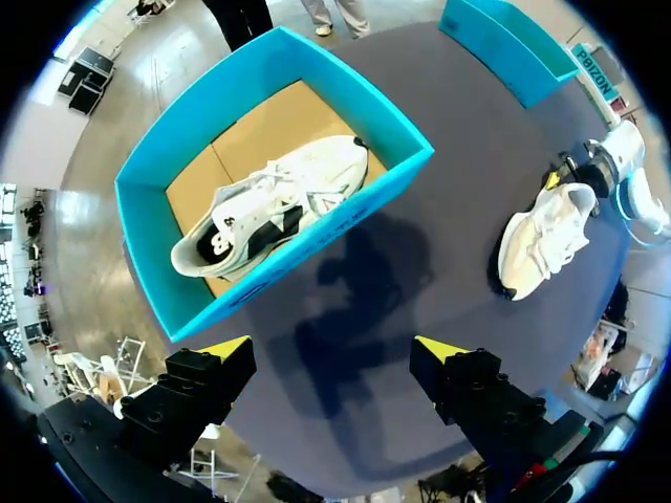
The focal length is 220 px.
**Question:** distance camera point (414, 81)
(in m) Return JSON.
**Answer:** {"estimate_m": 0.300}

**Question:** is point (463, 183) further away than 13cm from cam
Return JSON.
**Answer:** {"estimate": true}

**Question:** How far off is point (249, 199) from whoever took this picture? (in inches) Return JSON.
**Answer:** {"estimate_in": 9.1}

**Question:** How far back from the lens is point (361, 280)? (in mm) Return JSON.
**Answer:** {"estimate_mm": 328}

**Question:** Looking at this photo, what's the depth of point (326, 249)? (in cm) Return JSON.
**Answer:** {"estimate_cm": 33.1}

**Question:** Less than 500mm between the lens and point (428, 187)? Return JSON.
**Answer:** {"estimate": true}

